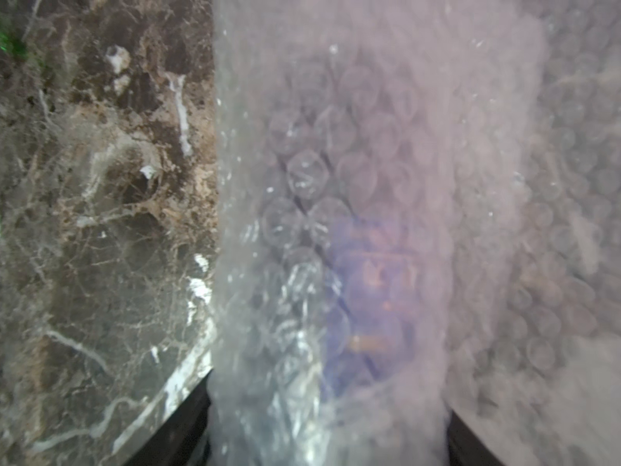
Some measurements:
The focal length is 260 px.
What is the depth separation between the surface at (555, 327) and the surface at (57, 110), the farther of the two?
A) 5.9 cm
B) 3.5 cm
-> B
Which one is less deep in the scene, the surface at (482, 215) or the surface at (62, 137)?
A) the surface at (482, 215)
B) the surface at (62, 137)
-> A
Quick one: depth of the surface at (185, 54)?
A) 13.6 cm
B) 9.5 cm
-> A
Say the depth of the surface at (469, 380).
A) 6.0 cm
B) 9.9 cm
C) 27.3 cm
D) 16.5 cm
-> B
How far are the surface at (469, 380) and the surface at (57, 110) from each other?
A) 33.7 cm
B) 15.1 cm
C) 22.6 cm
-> C
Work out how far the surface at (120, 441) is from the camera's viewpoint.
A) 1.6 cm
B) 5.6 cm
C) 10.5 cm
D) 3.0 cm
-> C
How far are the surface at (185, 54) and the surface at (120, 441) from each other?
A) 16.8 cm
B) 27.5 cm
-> A
